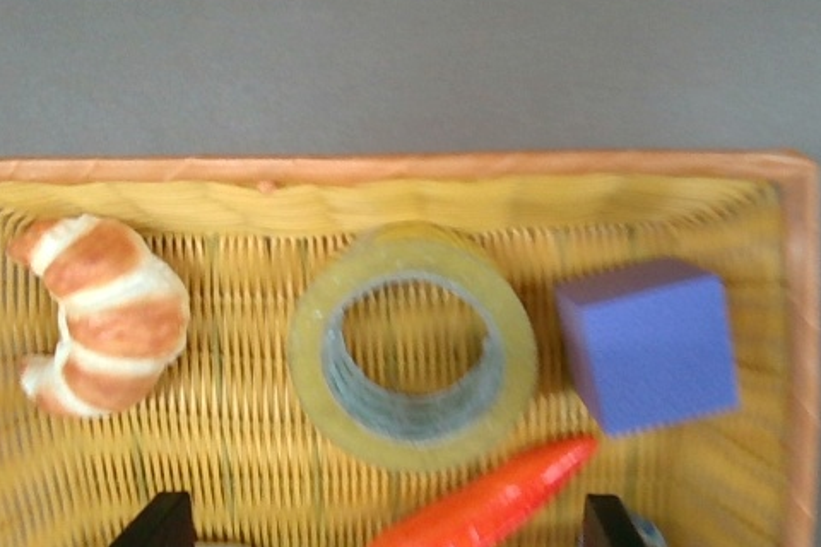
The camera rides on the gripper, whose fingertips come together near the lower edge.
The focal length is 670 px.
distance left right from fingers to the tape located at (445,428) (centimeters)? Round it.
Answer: right by 2 cm
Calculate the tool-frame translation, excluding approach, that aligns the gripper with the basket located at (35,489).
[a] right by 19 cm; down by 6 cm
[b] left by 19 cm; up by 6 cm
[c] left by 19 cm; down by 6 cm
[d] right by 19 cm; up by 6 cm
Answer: c
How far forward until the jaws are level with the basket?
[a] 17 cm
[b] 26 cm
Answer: a
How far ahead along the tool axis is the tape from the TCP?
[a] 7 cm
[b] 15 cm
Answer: b
